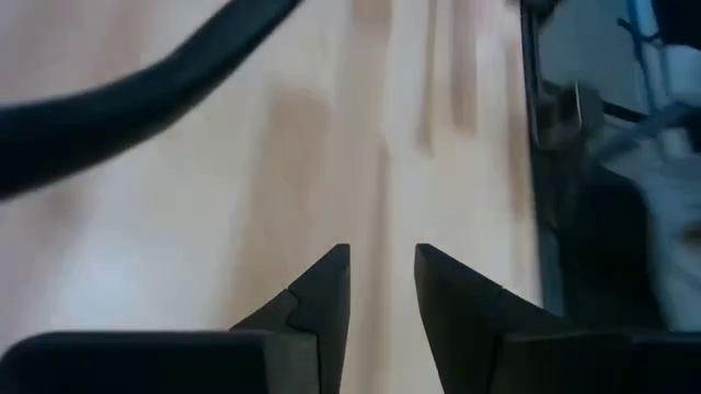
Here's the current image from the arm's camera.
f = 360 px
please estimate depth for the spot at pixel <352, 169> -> Roughly 275 mm from the viewpoint.
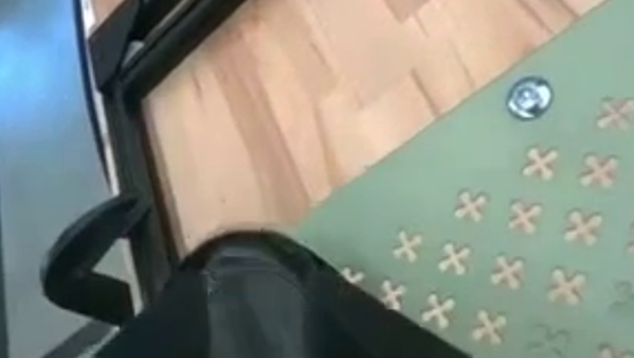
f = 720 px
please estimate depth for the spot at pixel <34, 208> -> Roughly 2173 mm from the viewpoint.
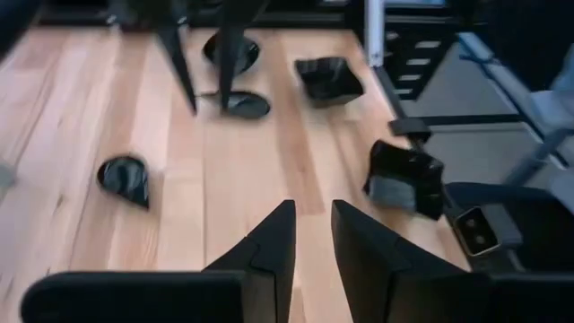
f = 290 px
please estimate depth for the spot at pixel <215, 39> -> Roughly 450 mm from the viewpoint.
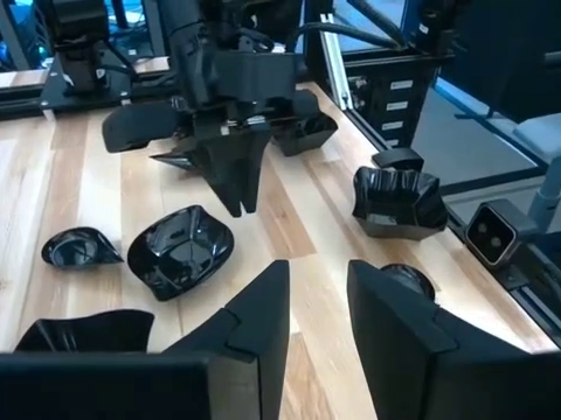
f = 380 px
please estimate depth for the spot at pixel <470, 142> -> Roughly 2141 mm from the viewpoint.
